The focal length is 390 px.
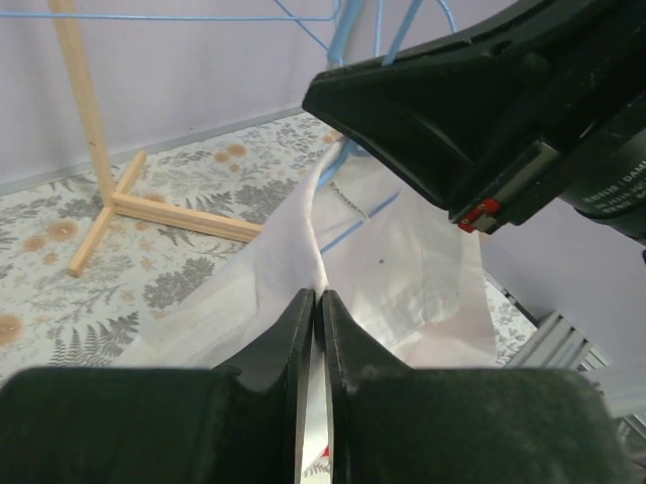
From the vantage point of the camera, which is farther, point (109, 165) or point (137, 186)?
point (137, 186)

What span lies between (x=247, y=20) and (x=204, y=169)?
0.29 metres

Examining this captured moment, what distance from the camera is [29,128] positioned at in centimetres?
61.7

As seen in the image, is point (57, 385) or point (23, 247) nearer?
point (57, 385)

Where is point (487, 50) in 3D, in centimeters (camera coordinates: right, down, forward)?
(5.6, -6.9, 13.6)

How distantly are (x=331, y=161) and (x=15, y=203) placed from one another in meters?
0.67

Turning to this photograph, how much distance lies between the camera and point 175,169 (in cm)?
75.4

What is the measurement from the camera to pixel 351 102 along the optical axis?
168 millimetres

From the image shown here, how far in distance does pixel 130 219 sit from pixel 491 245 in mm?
709

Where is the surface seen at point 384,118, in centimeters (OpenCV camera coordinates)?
(2.5, -5.5, 16.8)

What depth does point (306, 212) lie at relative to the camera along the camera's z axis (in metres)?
0.17

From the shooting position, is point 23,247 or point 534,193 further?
point 23,247

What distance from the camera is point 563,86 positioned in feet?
0.41

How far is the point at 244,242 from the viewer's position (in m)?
0.69

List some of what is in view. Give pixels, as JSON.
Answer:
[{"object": "shirt", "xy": [404, 262]}, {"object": "blue hanger wire", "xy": [341, 236]}]

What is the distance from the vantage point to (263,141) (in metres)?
0.87

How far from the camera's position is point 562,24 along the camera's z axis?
117 millimetres
